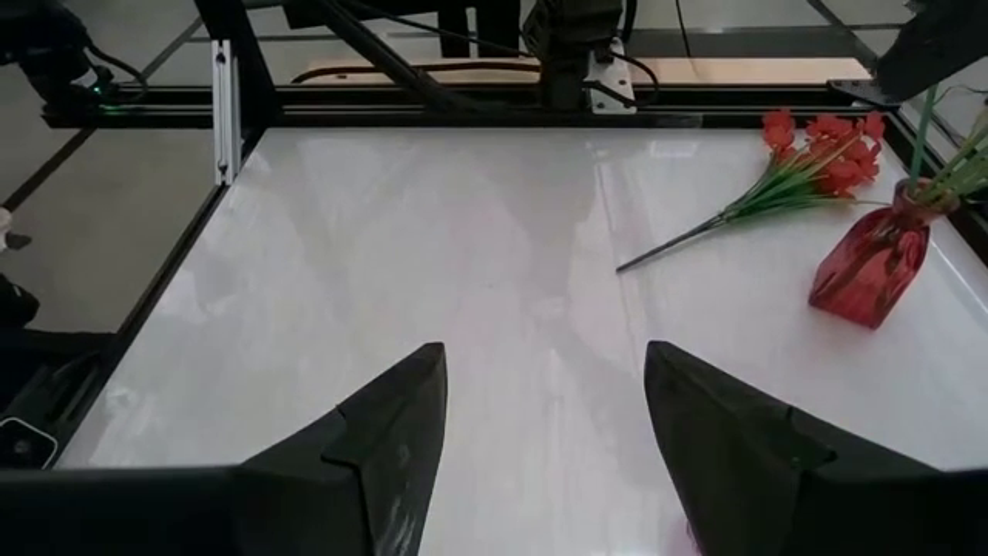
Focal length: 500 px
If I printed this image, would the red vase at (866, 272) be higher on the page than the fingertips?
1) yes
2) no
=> 1
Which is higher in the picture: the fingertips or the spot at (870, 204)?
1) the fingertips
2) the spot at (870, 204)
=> 2
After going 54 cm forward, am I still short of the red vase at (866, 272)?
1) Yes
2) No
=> 2
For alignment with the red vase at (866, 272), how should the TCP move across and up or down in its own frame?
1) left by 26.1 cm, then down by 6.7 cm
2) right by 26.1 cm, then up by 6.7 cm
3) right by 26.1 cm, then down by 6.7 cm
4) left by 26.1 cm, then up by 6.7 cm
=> 3
